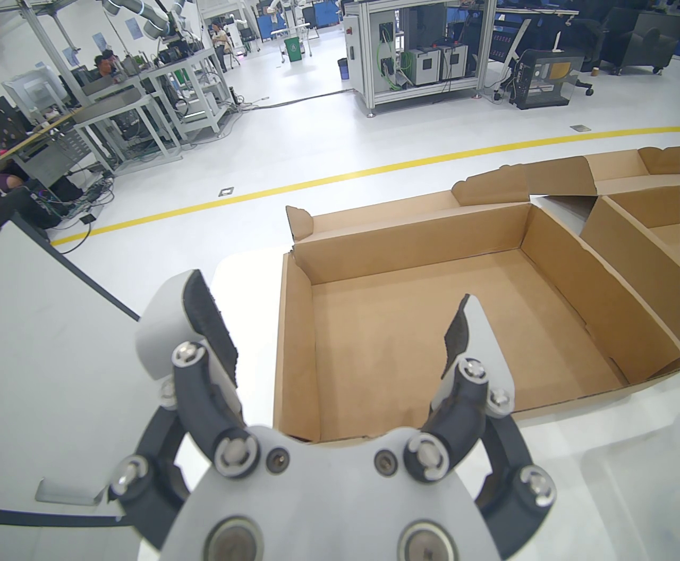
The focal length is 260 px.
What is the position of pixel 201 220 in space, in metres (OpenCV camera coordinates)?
(-1.021, -0.498, 1.969)

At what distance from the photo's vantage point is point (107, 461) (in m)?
0.417

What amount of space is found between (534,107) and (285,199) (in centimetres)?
253.7

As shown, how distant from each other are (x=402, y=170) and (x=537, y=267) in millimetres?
1814

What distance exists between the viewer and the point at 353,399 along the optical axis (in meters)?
0.255

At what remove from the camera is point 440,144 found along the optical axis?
2.073m

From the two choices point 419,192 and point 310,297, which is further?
point 419,192

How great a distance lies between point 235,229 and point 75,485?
5.367 feet

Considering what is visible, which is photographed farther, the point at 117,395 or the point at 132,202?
the point at 132,202

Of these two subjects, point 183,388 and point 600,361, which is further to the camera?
point 600,361

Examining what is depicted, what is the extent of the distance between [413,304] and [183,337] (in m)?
0.275

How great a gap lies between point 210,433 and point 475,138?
2639 millimetres

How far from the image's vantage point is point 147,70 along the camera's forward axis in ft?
8.967

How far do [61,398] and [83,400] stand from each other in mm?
38

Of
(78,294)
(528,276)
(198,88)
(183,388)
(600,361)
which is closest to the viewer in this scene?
(183,388)

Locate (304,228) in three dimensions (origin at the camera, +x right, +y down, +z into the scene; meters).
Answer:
(-0.048, -0.098, 0.446)

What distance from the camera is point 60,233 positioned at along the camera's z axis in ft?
7.736

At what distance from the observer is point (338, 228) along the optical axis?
53.9 centimetres

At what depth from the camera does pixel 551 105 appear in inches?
87.51

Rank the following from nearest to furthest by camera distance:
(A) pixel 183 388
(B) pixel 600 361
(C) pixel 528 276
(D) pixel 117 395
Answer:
(A) pixel 183 388, (B) pixel 600 361, (C) pixel 528 276, (D) pixel 117 395

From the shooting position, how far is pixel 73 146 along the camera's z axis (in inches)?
113.73

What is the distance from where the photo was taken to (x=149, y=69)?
9.210ft

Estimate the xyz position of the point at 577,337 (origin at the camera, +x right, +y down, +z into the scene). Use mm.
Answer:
(253, 55, 246)
